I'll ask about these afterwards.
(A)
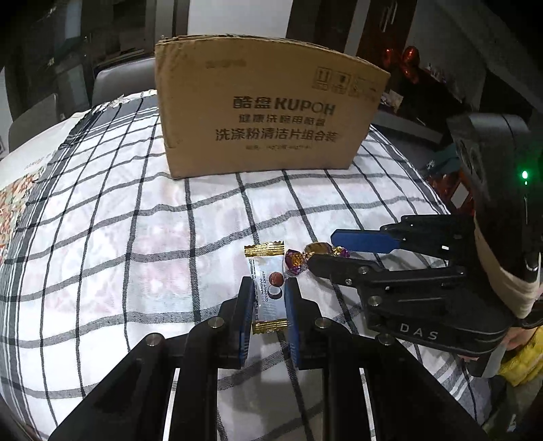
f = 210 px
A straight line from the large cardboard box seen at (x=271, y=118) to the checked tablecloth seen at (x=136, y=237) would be seventeen centimetres long.
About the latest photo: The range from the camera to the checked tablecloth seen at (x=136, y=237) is sixteen centimetres.
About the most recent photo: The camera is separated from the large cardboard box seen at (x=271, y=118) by eighteen centimetres.
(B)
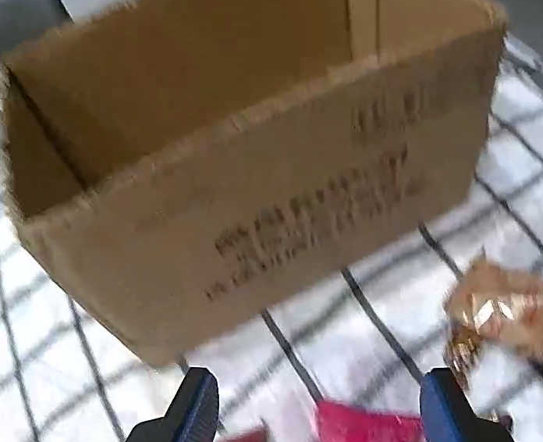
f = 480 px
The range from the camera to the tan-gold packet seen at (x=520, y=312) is twenty-two centimetres.
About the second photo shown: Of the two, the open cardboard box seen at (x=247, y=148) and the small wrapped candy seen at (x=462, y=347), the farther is the small wrapped candy.
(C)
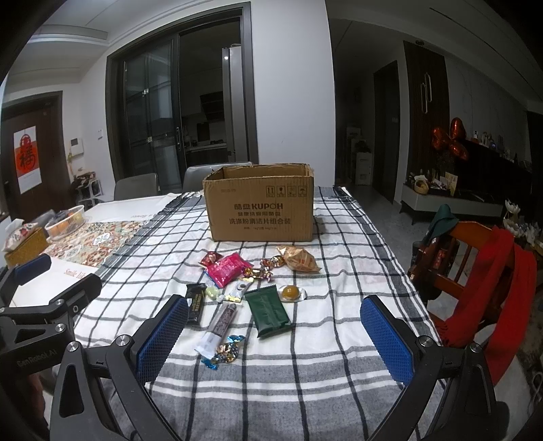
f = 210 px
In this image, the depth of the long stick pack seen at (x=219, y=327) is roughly twenty-five centimetres.
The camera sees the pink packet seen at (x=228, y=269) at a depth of thirty-six centimetres.
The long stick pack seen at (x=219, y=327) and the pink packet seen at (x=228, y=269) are thirteen centimetres apart.
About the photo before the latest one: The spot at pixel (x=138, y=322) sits twenty-two centimetres from the camera.
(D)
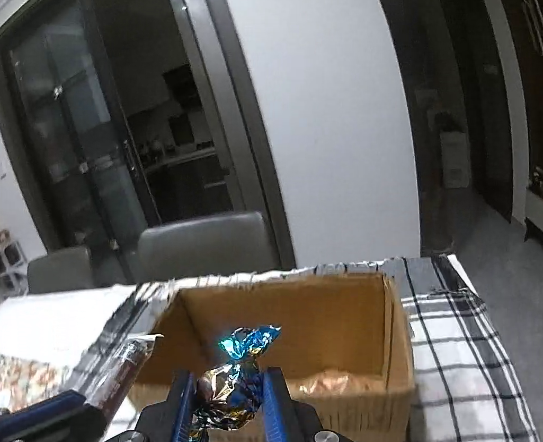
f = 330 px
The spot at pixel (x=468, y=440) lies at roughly twenty-four centimetres from the camera.
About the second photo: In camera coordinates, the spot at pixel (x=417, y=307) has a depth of twenty-seven centimetres.
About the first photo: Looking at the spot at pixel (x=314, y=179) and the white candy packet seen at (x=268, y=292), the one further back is the spot at pixel (x=314, y=179).
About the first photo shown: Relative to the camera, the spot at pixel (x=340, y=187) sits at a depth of twenty-four centimetres.
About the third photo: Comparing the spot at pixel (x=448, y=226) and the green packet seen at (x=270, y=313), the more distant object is the spot at pixel (x=448, y=226).
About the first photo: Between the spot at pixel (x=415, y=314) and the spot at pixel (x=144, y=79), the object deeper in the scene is the spot at pixel (x=144, y=79).
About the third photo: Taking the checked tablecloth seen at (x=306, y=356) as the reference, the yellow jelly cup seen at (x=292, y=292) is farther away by nine centimetres.
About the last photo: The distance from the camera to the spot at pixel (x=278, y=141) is one hundred thirty-three centimetres.
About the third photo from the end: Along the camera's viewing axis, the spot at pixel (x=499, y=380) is twenty-three centimetres out.
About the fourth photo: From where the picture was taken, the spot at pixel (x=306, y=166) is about one hundred thirty-five centimetres away.
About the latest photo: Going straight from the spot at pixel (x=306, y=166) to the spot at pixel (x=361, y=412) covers one hundred twenty-two centimetres.
